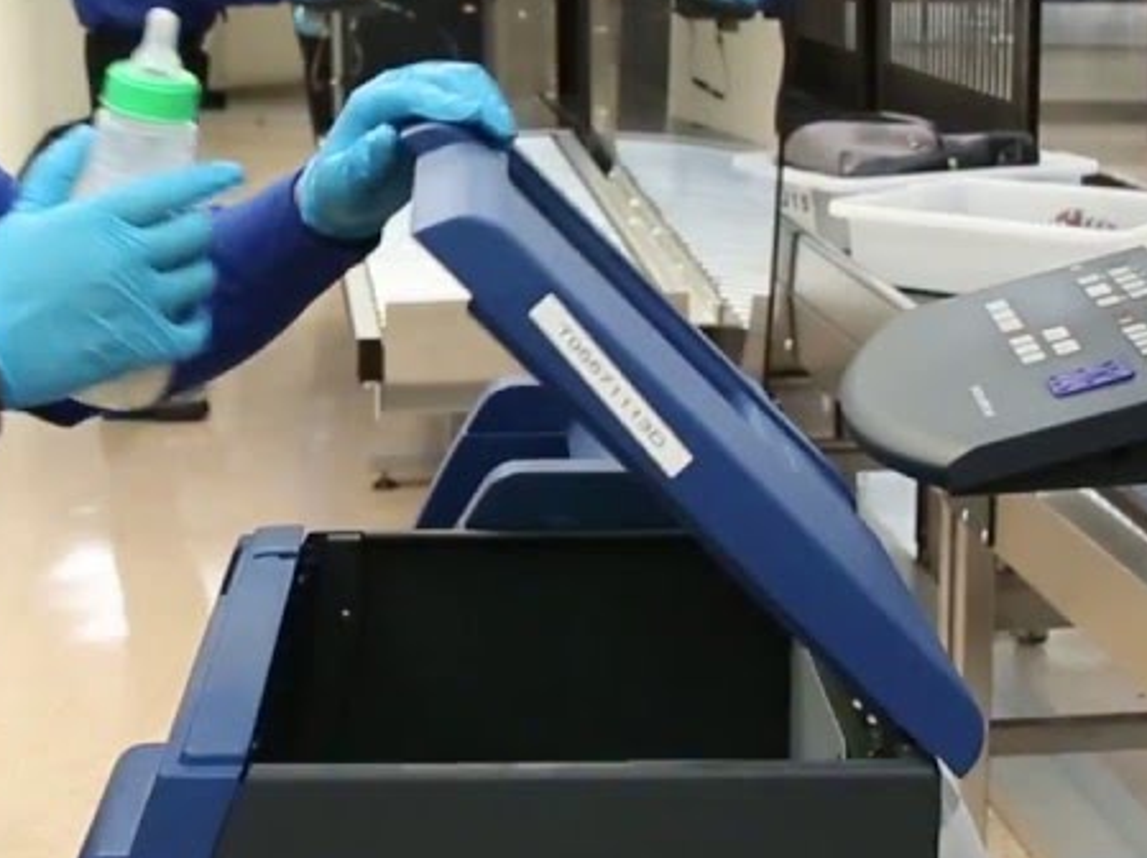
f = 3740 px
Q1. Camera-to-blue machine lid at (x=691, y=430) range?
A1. 1.59 metres

